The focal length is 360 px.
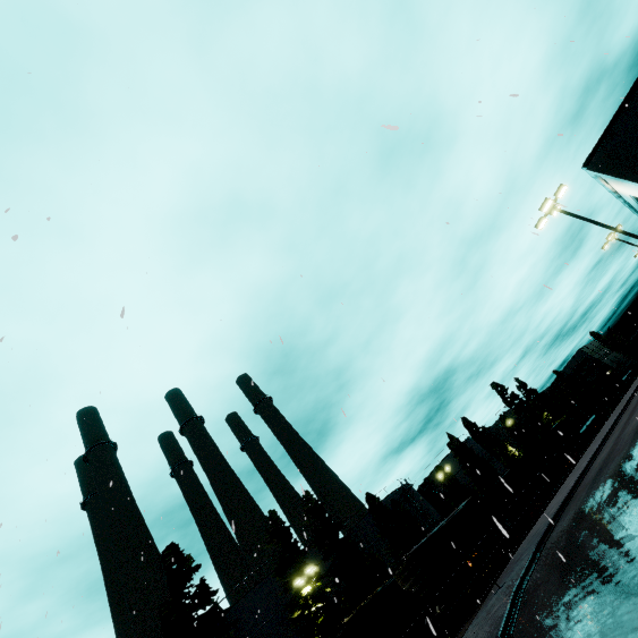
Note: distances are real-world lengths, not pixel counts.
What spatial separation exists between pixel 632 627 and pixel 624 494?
36.1 feet

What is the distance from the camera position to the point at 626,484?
17.2 meters

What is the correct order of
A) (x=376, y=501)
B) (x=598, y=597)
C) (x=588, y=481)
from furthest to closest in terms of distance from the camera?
1. (x=376, y=501)
2. (x=588, y=481)
3. (x=598, y=597)

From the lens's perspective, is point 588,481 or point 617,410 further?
point 617,410

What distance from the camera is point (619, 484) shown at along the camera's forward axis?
59.8 ft

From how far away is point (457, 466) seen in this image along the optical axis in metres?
64.9

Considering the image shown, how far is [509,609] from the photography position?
16625mm

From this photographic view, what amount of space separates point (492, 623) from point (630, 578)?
11134mm

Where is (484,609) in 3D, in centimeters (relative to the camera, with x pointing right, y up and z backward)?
(992, -1745, -2194)

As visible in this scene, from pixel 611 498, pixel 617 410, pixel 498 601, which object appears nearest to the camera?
pixel 611 498

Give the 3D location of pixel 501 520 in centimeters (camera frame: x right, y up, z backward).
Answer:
(1741, -1932, -3504)

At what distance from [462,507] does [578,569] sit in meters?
21.3

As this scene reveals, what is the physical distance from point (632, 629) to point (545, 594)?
9.12 m

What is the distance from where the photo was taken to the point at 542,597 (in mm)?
14683

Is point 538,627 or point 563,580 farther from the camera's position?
point 563,580

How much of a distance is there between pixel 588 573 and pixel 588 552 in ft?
7.67

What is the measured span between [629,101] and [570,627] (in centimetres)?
1755

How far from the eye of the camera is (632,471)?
17.8m

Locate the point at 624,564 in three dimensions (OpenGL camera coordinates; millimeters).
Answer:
(8392, -6766, -10173)

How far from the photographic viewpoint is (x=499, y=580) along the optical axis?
83.3 feet

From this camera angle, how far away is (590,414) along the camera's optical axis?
58081 mm

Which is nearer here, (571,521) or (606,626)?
(606,626)

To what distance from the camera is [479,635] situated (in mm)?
17577
